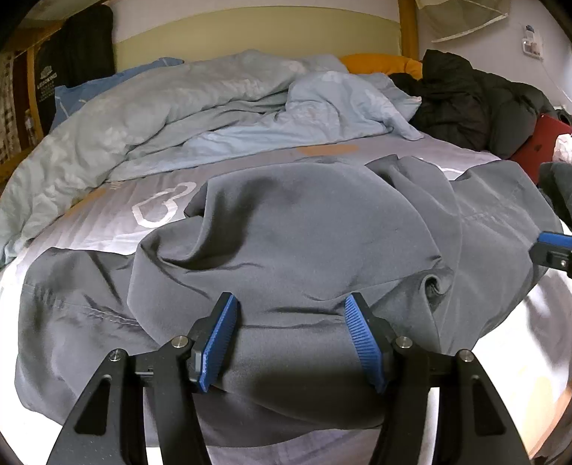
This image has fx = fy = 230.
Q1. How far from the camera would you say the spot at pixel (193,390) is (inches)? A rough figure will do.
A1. 2

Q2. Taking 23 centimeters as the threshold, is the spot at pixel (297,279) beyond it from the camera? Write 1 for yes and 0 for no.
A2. 0

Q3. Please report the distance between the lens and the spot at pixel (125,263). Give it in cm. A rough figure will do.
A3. 16

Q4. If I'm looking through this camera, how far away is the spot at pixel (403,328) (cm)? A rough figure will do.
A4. 9

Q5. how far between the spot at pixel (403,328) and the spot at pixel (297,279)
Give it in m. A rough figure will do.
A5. 0.06

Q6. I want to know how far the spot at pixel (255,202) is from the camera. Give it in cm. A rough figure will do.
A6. 13

